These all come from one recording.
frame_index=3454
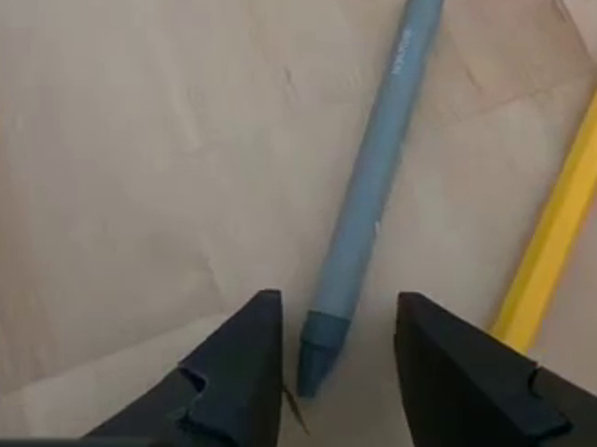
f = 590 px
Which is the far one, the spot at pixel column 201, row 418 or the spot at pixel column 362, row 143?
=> spot at pixel column 362, row 143
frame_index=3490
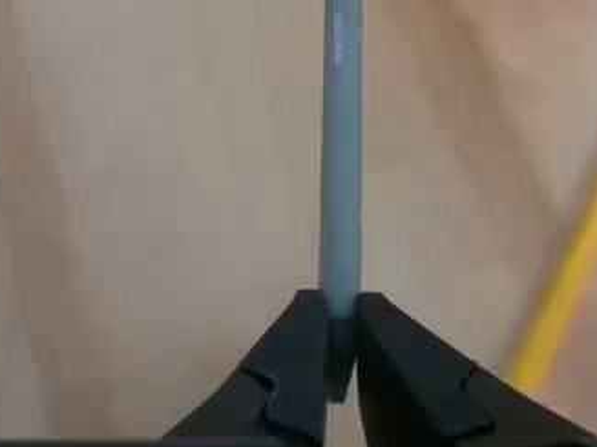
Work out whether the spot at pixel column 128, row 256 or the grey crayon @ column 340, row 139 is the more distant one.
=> spot at pixel column 128, row 256
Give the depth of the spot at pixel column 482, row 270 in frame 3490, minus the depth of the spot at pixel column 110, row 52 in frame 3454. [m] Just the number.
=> 0.031
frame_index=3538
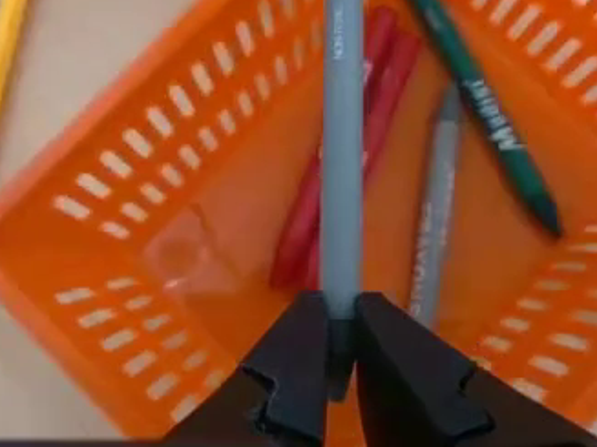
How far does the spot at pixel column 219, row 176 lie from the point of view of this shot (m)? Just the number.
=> 0.176
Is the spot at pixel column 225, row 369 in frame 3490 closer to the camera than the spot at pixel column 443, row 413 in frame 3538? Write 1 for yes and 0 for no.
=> 0
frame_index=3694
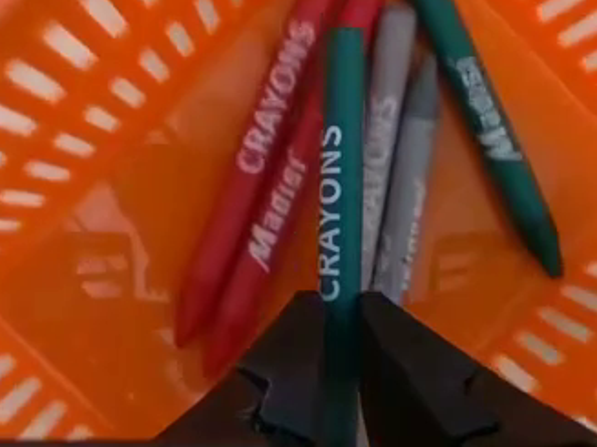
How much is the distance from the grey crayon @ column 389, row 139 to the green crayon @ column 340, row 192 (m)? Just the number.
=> 0.018
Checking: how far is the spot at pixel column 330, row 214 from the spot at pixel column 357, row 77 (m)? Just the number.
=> 0.027
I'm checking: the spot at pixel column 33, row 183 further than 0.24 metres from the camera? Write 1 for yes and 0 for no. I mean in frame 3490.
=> 0
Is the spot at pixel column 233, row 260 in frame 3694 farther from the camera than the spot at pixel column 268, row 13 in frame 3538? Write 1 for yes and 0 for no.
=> 0
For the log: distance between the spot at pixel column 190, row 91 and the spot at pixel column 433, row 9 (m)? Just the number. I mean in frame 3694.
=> 0.053
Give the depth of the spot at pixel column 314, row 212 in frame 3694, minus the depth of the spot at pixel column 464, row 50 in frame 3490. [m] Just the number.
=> -0.049
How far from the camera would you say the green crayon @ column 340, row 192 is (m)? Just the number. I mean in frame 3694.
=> 0.110
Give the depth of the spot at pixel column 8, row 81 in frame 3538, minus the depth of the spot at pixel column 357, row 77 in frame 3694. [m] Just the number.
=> 0.069
